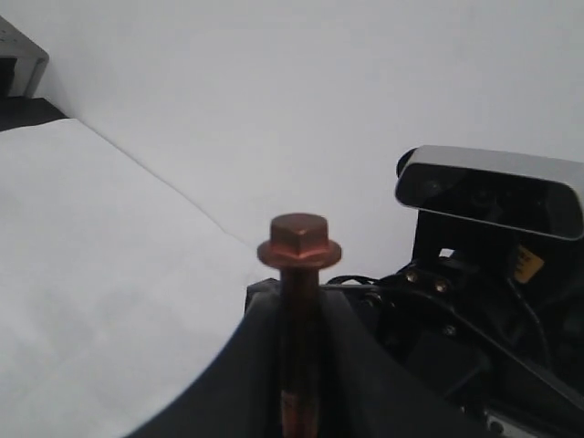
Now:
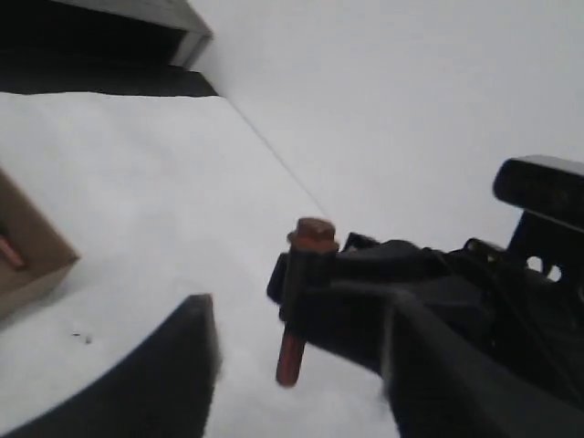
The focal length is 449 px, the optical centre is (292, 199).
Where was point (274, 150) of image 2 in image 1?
[142, 160]
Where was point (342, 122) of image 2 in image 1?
[200, 118]
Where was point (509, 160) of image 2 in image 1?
moved
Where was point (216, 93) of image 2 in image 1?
[66, 116]
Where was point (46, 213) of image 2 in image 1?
out of view
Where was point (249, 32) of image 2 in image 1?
[84, 46]
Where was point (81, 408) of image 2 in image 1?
on the gripper
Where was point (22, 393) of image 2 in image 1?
out of view
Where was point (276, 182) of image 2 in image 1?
[150, 192]
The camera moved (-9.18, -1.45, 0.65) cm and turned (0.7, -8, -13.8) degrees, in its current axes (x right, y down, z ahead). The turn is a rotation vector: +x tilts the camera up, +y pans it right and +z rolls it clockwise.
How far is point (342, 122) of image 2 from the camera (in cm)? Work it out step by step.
Match in image 1: (200, 118)
Lens distortion: small
Corrected for the turn = (200, 118) rotated by (-0.7, 8, 13.8) degrees = (284, 113)
Parallax in x = 284 - 342 = -58 px
Pixels from centre = 284 - 292 = -8 px
Depth = (focal length * move right - pixels from centre * move ahead) / parallax = (449 * (-9.18) - (-8) * 0.65) / (-58) = (-4121.82 - (-5.2)) / (-58) = -4116.62 / (-58) = 71.0 cm
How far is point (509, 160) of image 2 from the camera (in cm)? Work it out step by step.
Match in image 1: it moved, so can't triangulate
Estimated depth ≈ 25.1 cm
